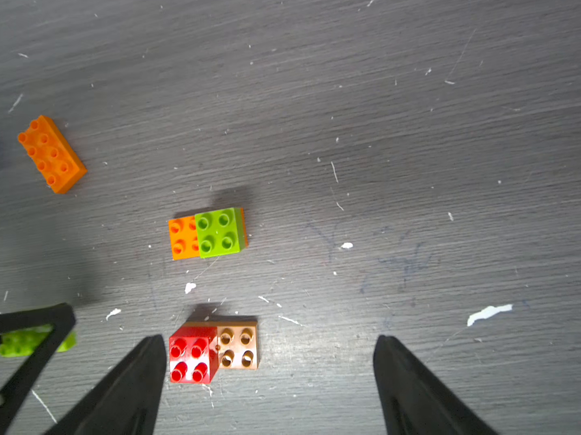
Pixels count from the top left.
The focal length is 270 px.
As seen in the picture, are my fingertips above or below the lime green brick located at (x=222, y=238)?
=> below
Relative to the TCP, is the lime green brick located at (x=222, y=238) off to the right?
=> no
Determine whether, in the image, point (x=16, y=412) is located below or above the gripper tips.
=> below
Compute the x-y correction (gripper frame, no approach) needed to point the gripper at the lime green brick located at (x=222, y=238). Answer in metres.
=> left by 0.042m; down by 0.029m
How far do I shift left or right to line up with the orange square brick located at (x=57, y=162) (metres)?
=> left by 0.200m
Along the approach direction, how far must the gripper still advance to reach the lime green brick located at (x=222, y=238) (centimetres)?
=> 10.1cm
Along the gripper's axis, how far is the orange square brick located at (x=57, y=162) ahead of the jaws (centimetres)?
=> 16.7cm
